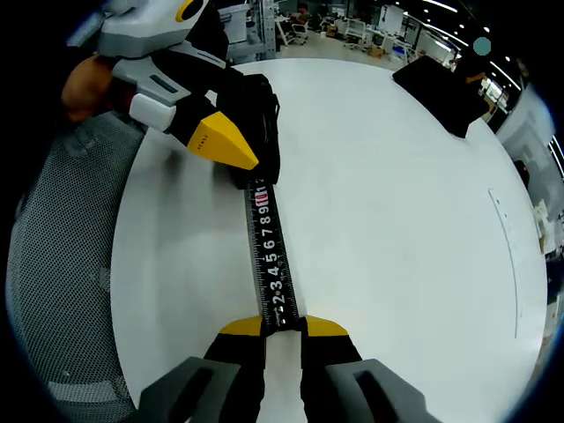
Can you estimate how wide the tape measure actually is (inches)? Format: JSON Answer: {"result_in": 0.9}
